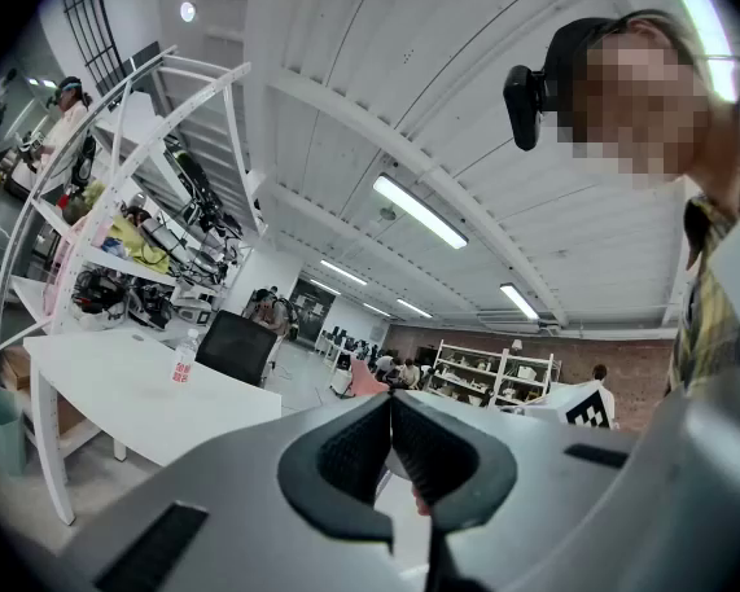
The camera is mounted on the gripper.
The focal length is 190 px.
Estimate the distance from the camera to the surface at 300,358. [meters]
4.89
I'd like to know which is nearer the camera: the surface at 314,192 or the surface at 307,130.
surface at 307,130
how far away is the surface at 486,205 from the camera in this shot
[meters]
1.79
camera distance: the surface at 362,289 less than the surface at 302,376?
no
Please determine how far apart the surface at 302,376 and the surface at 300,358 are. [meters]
1.03
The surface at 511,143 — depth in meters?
1.10
